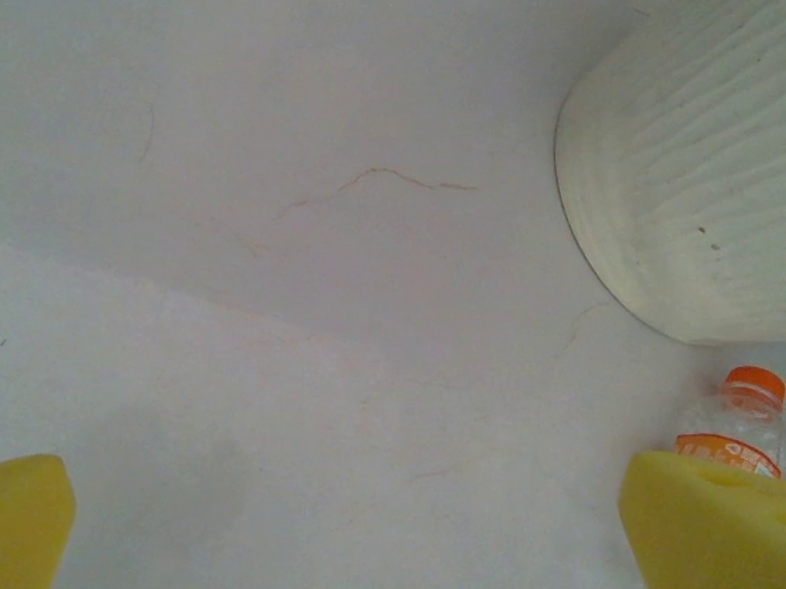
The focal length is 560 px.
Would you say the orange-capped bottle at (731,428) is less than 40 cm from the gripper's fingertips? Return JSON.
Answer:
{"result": true}
